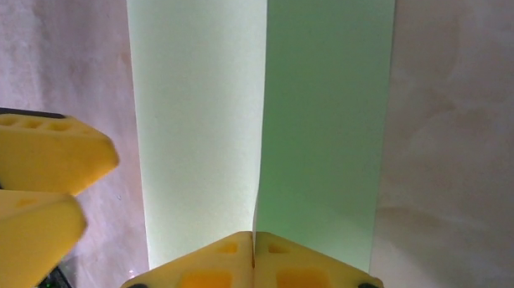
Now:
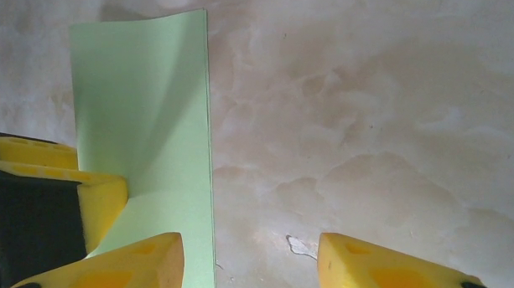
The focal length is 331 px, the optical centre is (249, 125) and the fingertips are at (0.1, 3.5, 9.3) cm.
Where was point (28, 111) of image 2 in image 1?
[95, 71]
